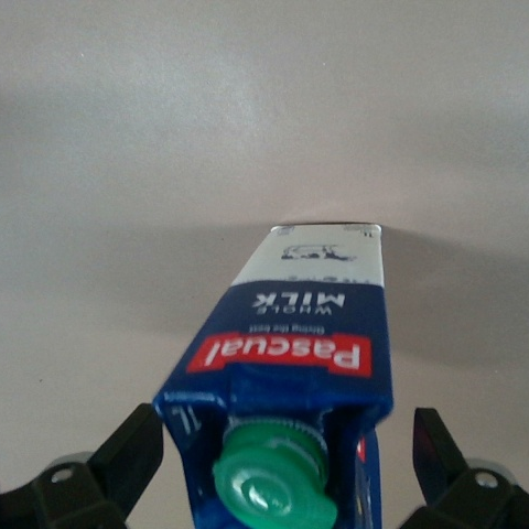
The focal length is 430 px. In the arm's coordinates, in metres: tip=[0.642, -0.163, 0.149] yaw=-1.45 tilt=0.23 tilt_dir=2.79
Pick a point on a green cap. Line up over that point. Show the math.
Green cap: at (271, 468)
Spot straight below the gripper: (323, 294)
Gap right in the image ≈ 0.004 m
Gap up in the image ≈ 0.029 m (measured in the arm's xy plane; from this camera angle, the point appears below the landing spot)
Image right, in the arm's axes = (cos(yaw), sin(yaw)) = (cos(-1.45), sin(-1.45)) = (0.121, -0.993)
Image up, in the arm's axes = (-sin(yaw), cos(yaw)) = (0.993, 0.121)
Move = gap right × image right + gap up × image up = 0.004 × (0.121, -0.993) + 0.029 × (0.993, 0.121) = (0.029, 0.000) m
Goal = tip + move = (0.642, -0.163) + (0.029, 0.000) = (0.671, -0.163) m
Distance to move = √(0.029² + 0.000²) = 0.029 m
Already lined up (within 0.02 m)? 0.029 ≥ 0.02, so no
